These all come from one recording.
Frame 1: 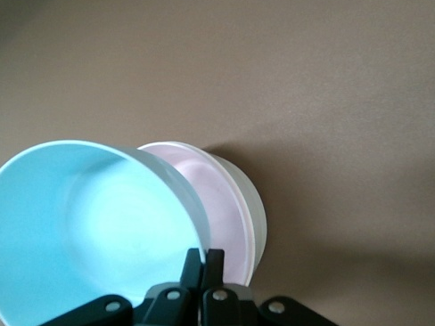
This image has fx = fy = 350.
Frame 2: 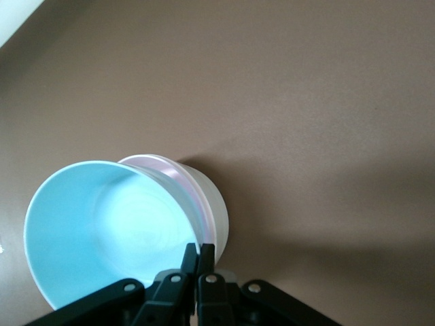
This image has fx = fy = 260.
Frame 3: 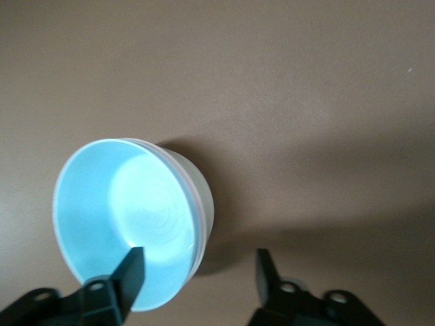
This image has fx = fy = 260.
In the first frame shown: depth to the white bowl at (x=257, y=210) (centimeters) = 23
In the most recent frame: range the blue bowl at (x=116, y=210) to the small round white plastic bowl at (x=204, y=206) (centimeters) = 9
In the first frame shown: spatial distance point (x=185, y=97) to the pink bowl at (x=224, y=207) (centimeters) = 10
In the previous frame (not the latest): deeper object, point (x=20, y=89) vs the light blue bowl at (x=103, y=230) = point (x=20, y=89)
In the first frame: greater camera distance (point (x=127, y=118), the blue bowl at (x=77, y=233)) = point (x=127, y=118)
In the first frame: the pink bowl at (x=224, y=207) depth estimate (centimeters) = 23
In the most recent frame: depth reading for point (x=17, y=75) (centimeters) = 28
